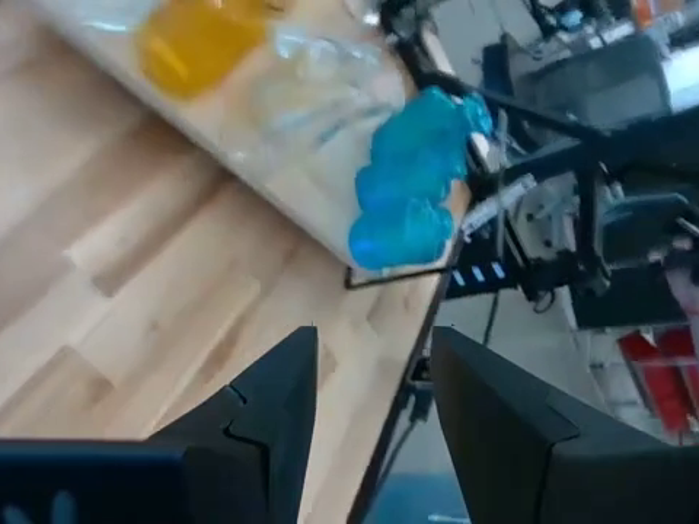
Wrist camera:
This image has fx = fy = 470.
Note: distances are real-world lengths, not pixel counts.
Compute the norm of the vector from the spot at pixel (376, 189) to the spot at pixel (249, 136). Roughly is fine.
It's about 15 centimeters.

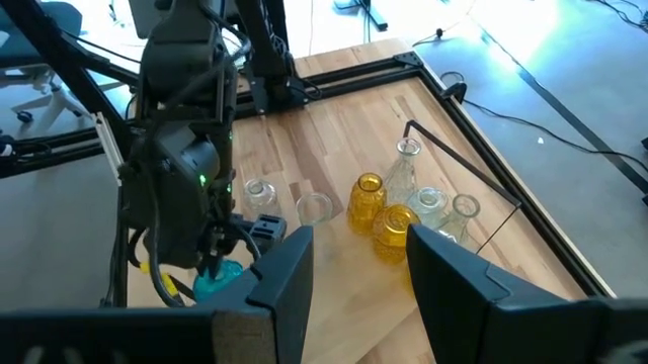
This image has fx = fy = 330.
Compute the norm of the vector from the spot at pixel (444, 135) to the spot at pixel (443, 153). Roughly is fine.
It's about 5 centimeters.

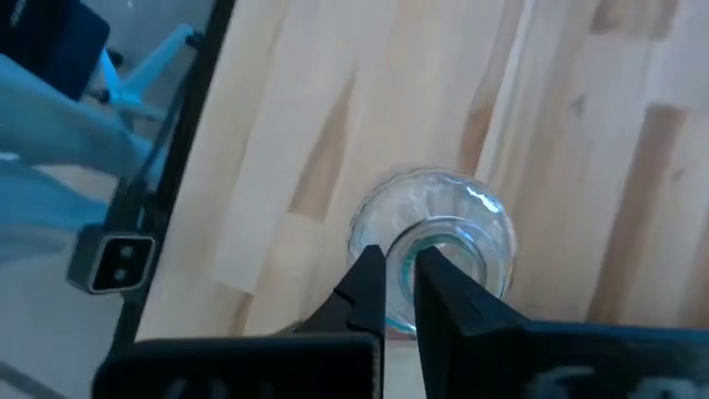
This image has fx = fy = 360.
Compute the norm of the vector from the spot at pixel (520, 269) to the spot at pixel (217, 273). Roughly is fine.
It's about 23 centimeters.

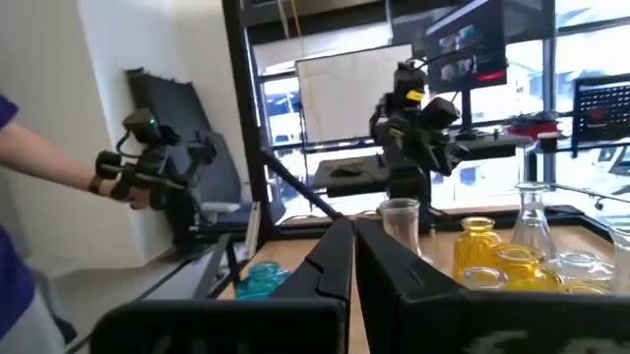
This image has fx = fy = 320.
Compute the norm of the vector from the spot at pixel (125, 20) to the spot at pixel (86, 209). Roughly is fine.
It's about 176 centimeters.

